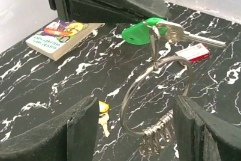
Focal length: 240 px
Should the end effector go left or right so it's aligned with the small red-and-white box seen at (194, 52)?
right
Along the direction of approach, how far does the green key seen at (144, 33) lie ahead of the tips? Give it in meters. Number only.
0.048
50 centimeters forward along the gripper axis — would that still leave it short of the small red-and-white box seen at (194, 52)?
no
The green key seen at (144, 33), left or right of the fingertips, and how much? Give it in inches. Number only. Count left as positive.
-0.4
